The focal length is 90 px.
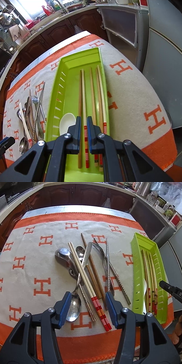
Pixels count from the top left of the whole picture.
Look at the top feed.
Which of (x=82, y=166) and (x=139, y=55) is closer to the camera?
(x=82, y=166)

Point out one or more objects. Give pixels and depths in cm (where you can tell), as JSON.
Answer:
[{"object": "red-striped chopstick", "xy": [83, 91], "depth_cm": 20.1}, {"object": "white spoon", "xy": [68, 121], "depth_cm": 17.2}, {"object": "grey appliance", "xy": [167, 70]}, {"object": "green tray", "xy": [55, 112], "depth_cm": 17.0}]

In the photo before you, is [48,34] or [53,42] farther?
[53,42]

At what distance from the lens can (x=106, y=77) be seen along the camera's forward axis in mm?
210

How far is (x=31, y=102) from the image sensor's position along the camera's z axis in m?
0.249

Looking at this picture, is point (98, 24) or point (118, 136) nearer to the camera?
point (118, 136)

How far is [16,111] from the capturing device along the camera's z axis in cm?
26.5

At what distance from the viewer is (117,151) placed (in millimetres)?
62

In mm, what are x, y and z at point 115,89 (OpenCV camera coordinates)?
(55, -5, 188)

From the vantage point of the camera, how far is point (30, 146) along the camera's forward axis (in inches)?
6.22

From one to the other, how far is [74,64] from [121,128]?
0.214 metres

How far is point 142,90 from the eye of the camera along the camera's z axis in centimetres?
16.6

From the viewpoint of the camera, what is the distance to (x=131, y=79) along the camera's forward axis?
0.612 feet

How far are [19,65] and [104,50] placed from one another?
0.962 meters

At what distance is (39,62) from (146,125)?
1.686 feet

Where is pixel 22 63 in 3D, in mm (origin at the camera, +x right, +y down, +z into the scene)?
(-803, -346, 747)

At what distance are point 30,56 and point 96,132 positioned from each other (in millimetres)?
1196

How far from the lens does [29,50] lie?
768 mm
